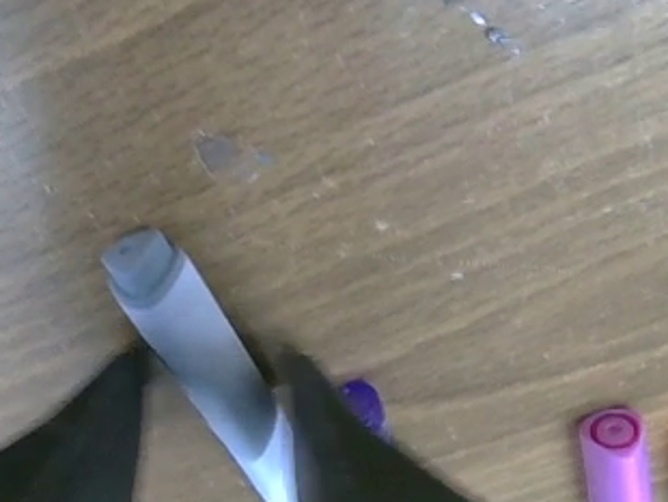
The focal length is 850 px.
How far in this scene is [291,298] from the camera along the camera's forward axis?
0.144 metres

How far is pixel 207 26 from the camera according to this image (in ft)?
0.375

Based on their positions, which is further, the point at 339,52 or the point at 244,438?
the point at 244,438

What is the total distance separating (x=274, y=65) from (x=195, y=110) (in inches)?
0.52

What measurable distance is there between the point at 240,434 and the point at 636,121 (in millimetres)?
86

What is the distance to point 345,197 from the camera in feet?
0.438

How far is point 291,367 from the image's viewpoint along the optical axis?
135 mm

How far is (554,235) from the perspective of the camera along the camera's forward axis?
0.144 m

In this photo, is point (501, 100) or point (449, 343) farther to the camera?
point (449, 343)

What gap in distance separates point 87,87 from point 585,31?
0.071m

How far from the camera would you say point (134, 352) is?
0.143 m

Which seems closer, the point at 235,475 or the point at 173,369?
the point at 173,369

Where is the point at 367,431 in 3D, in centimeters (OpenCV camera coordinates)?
(0.4, 2.2, 10.5)

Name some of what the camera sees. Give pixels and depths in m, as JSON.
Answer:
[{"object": "pen", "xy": [190, 341], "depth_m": 0.139}]

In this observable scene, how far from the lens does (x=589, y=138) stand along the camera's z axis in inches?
5.26

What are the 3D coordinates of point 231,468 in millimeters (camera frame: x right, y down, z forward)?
(-21, 44, 167)

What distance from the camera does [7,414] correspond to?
0.493 feet

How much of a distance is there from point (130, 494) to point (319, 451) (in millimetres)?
38
